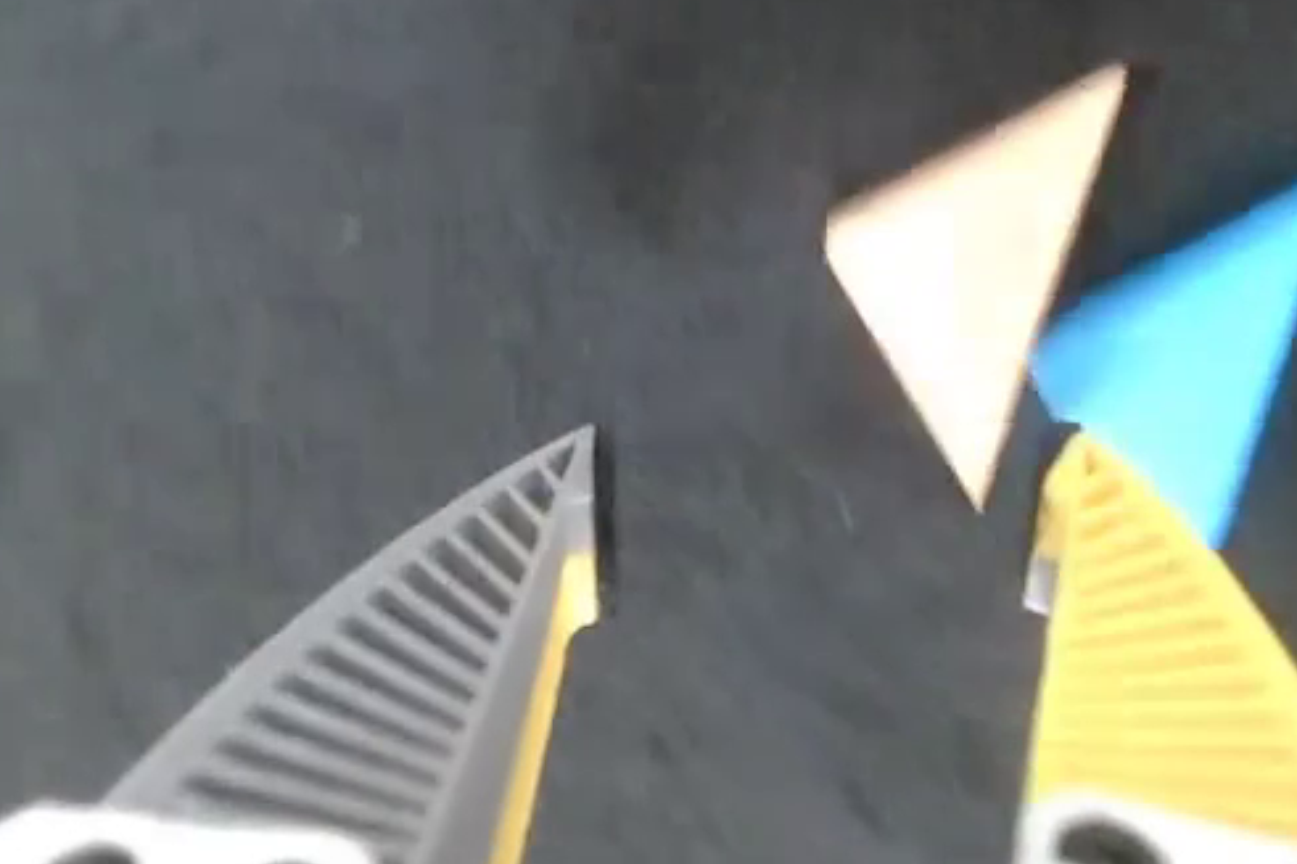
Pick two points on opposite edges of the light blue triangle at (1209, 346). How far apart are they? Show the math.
Actual span ≈ 2.3 cm
Endpoints: (1081, 302), (1283, 372)
Span in pixels = √((1283 − 1081)² + (372 − 302)²) = 214 px
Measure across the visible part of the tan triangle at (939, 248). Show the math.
Actual span ≈ 2.6 cm
Endpoints: (832, 212), (1055, 288)
Span in pixels = √((1055 − 832)² + (288 − 212)²) = 236 px
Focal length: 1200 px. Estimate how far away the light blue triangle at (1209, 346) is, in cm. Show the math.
Depth = focal length × actual span ÷ span in pixels = 1200 × 2.3 ÷ 214 = 12.9 cm
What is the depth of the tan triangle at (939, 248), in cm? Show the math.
Depth = focal length × actual span ÷ span in pixels = 1200 × 2.6 ÷ 236 = 13.2 cm
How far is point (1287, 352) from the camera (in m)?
0.131
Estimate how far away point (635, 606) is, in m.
0.156
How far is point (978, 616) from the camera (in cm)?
14.7
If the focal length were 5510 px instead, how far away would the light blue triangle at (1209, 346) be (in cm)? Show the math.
Depth = focal length × actual span ÷ span in pixels = 5510 × 2.3 ÷ 214 = 59.2 cm
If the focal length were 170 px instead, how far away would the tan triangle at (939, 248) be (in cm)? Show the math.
Depth = focal length × actual span ÷ span in pixels = 170 × 2.6 ÷ 236 = 1.9 cm
